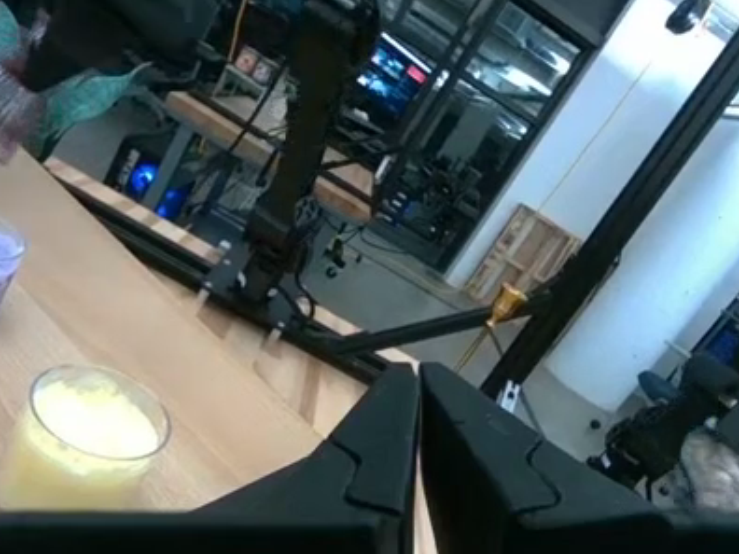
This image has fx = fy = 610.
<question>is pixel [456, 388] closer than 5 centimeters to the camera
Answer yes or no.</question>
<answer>no</answer>
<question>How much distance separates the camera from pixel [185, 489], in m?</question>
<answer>The depth is 0.259 meters.</answer>
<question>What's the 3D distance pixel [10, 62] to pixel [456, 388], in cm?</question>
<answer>Approximately 41.3 centimeters.</answer>
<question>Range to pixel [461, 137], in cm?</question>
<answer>Depth: 439.8 centimeters.</answer>
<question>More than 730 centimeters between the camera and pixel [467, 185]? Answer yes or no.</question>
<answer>no</answer>
